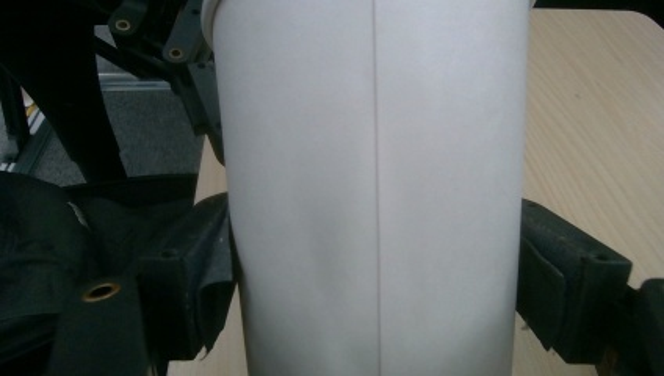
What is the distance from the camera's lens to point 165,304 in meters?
0.064

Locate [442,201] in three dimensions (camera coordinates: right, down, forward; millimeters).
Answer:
(21, 2, 63)

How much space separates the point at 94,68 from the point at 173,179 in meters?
0.154

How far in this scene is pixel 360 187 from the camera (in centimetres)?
6.1

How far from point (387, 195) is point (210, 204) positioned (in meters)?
0.046

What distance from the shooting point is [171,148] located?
1.052 meters

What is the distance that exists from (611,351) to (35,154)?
54.95 inches

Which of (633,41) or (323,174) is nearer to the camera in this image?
(323,174)

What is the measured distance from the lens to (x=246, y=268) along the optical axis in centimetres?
7.5

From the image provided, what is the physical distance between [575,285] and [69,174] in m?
1.267

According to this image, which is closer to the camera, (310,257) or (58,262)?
(310,257)

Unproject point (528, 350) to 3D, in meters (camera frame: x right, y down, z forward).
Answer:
(0.128, 0.105, 0.219)

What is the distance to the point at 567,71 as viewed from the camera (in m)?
0.390

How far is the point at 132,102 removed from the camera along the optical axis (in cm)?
114.9

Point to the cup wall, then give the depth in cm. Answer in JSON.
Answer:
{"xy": [376, 188], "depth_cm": 6.1}

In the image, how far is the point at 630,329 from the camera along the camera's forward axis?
6.0cm

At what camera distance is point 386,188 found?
2.42 inches
